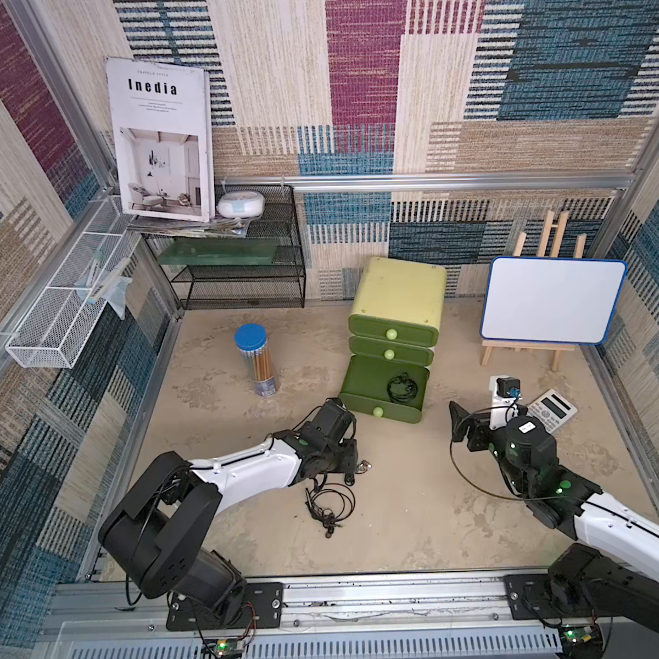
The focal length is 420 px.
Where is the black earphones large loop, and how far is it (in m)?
(390, 384), 1.035 m
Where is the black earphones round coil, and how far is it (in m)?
(401, 387), 1.033 m
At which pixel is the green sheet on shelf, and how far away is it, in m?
(177, 253), 1.022 m
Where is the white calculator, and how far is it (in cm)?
(554, 411), 98.1 cm
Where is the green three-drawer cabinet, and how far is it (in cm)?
(394, 320), 88.8 cm
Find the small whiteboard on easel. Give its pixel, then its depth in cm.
(532, 302), 99.6 cm
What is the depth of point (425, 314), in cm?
90.1
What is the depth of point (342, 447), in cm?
82.0
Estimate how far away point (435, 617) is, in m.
0.743
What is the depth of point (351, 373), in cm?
105.0
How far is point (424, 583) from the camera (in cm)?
78.5
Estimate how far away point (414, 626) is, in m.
0.734
